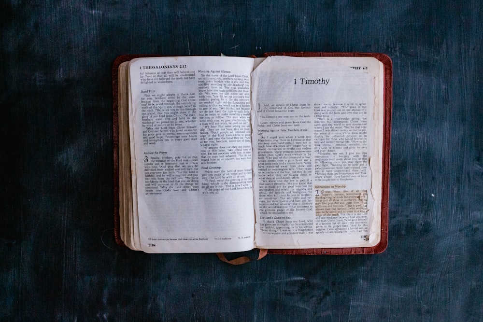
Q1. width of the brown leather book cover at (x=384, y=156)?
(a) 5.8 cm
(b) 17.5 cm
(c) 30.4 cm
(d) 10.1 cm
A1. (c) 30.4 cm

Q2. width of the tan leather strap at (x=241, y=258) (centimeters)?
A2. 0.9 cm.

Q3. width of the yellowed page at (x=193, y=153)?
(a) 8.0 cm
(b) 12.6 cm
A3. (b) 12.6 cm

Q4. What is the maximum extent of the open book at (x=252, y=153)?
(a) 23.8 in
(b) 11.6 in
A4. (b) 11.6 in

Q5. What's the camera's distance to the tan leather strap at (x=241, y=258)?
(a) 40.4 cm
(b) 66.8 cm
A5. (a) 40.4 cm

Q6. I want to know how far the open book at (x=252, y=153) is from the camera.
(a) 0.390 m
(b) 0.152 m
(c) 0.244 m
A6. (a) 0.390 m

